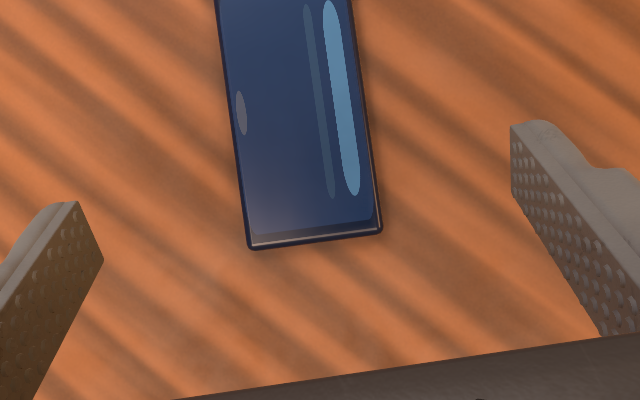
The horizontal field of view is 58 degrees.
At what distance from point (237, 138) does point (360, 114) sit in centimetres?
6.6

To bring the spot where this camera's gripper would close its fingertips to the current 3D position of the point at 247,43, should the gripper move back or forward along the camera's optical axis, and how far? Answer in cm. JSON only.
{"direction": "forward", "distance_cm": 15.7}

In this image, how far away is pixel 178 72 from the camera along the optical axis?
32.1 centimetres

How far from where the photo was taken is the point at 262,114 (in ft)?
1.01

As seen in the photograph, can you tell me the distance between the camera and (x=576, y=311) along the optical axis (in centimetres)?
30.3

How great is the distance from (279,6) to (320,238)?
12.4 centimetres

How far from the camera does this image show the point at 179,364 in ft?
1.05

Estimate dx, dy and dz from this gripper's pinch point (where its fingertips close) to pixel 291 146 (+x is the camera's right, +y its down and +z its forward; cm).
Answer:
(-0.9, -2.7, 15.4)

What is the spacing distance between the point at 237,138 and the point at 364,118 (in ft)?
0.22

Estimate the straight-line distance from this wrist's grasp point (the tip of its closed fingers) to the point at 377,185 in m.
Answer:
0.16

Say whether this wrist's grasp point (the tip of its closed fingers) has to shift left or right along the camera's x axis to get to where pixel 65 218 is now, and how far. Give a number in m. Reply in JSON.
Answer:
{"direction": "left", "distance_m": 0.056}

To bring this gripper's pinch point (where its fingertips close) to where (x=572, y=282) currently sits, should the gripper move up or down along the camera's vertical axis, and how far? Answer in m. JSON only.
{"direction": "down", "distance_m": 0.017}

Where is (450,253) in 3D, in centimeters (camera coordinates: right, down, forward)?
(6.9, 2.8, 30.8)

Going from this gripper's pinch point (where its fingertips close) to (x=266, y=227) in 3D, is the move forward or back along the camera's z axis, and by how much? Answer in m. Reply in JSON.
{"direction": "forward", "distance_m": 0.155}

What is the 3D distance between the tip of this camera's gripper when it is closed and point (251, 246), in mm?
161

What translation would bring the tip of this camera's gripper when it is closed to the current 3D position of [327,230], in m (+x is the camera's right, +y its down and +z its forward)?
(0.010, 0.017, 0.152)

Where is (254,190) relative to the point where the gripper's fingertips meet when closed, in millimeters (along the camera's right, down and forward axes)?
(-28, -4, 156)

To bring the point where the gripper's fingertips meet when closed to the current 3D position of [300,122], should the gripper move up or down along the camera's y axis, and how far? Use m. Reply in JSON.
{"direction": "up", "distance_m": 0.040}

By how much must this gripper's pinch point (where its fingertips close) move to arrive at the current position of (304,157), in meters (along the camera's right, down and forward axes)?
(-0.002, -0.021, 0.154)

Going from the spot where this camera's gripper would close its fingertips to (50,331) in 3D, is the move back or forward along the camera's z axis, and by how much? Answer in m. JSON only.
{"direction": "back", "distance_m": 0.025}
